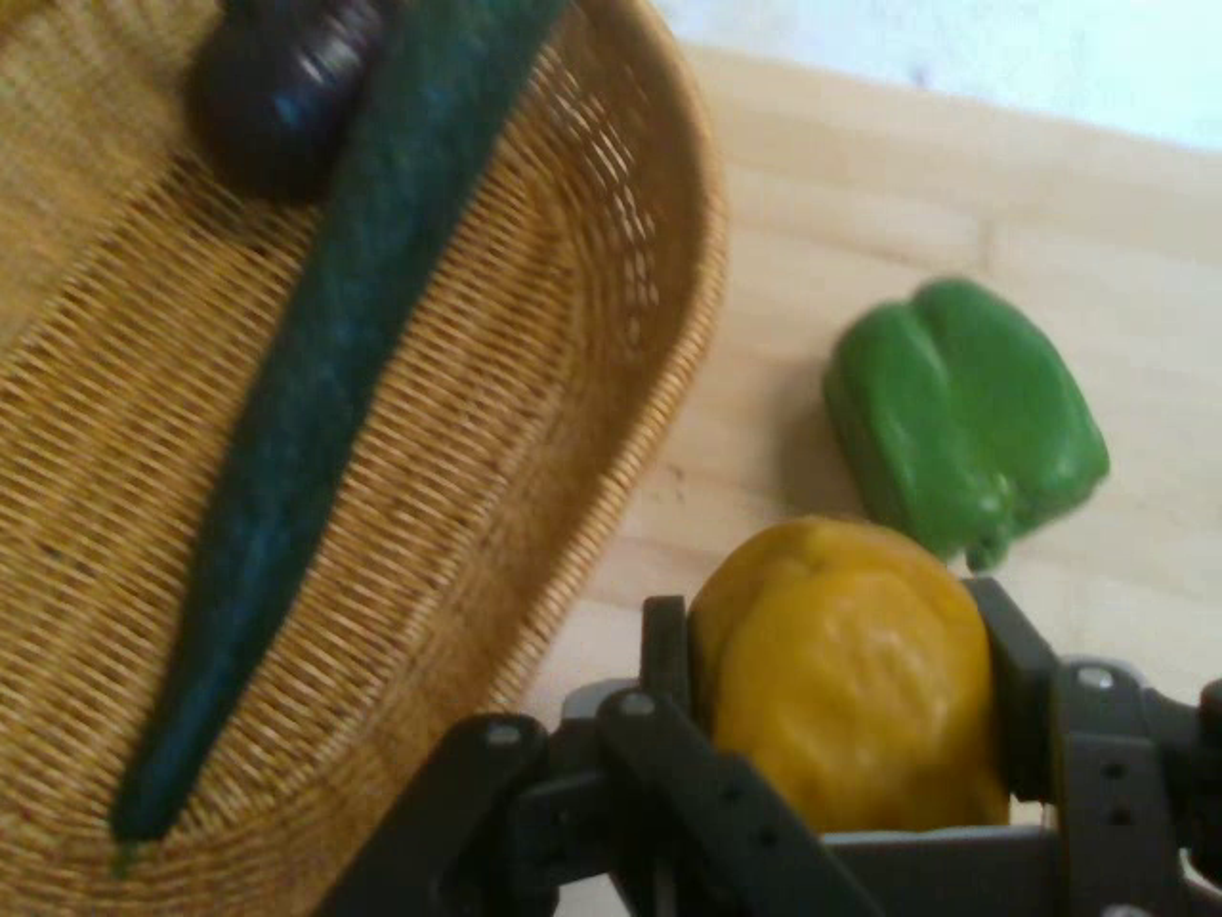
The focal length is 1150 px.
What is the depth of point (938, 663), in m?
0.15
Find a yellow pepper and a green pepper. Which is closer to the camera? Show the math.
Yellow pepper: at (852, 673), depth: about 14.8 cm
Green pepper: at (963, 421), depth: about 31.6 cm
Compare the depths: 14.8 < 31.6
Closer to the camera: yellow pepper
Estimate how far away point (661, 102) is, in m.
0.34
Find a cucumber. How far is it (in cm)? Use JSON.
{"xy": [325, 402], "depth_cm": 32.6}
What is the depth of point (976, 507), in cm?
31.1
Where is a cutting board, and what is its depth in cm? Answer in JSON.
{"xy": [860, 213], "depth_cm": 40.2}
